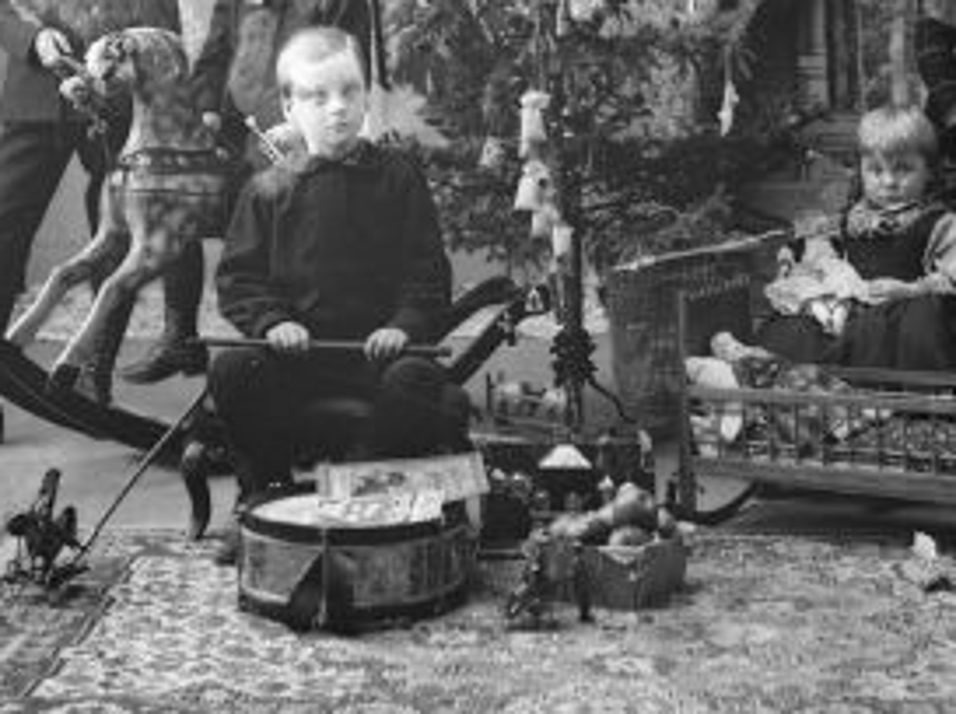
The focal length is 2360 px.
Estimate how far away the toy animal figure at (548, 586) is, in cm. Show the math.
Edge pixels: (543, 531), (543, 627)
Actual span ≈ 21.1 cm
Apparent span = 627 − 531 = 96 px
Distance = focal length × actual span ÷ apparent span = 2360 × 21.1 ÷ 96 = 518.7 cm
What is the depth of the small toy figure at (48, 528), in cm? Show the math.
Edge pixels: (46, 470), (57, 584)
Actual span ≈ 25.9 cm
Apparent span = √((57 − 46)² + (584 − 470)²) = 115 px
Distance = focal length × actual span ÷ apparent span = 2360 × 25.9 ÷ 115 = 531.5 cm
